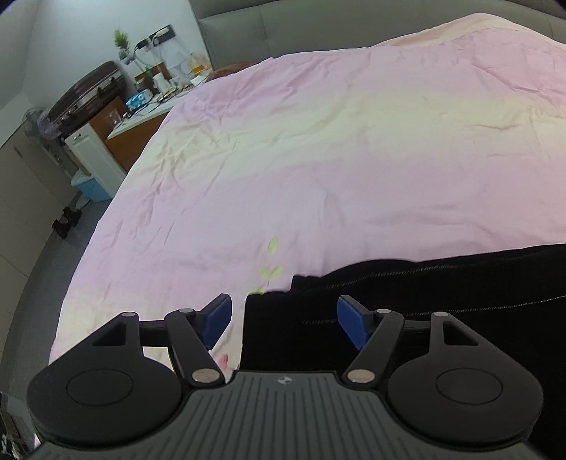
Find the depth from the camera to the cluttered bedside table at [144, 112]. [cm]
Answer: 116.9 cm
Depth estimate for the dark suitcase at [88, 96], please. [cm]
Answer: 112.1 cm
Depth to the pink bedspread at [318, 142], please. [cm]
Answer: 44.1 cm
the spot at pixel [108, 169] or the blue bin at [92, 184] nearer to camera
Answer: The spot at pixel [108, 169]
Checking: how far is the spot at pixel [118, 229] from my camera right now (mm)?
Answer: 451 mm
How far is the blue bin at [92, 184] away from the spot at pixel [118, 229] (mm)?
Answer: 2080 mm
